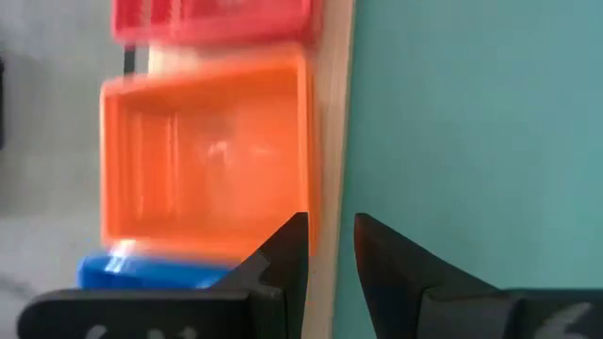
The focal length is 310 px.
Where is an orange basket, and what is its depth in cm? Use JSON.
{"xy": [210, 159], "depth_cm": 27.2}
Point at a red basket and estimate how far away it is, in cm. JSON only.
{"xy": [152, 13], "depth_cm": 24.5}
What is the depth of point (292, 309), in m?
0.067
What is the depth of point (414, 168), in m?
0.256
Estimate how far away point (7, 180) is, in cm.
177.4
